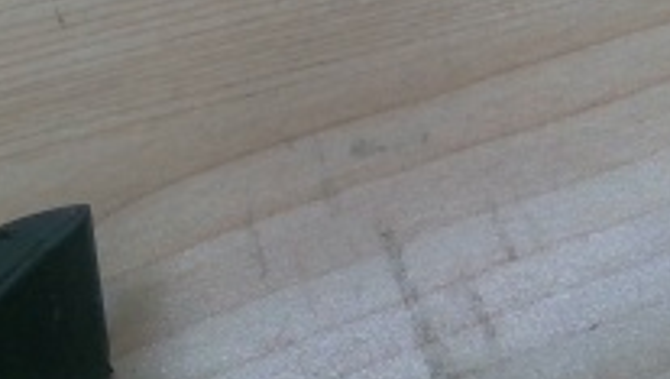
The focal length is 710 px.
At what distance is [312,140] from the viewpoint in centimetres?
11.7

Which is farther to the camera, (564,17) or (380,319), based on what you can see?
(564,17)

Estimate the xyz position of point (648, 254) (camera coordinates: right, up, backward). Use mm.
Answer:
(48, -10, -105)

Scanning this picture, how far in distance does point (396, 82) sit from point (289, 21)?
23mm

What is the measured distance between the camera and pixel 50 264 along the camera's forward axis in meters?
0.076

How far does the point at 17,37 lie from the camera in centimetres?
13.0

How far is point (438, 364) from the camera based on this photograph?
0.329 feet

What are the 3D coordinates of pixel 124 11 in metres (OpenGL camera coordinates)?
(-0.039, 0.033, -0.131)

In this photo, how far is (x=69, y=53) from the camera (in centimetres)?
12.8

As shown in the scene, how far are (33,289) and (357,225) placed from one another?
5.1cm

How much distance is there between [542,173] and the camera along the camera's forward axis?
0.112 metres

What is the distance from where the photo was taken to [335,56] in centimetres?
12.4

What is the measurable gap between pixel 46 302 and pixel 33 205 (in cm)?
4.5

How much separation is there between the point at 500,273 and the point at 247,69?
0.056 meters

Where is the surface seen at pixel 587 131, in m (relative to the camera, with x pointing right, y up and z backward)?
(0.042, 0.010, -0.115)

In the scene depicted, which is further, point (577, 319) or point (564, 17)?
point (564, 17)

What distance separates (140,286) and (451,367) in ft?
0.158

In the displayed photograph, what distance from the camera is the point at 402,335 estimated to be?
10.2 centimetres

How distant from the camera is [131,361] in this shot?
10.3cm
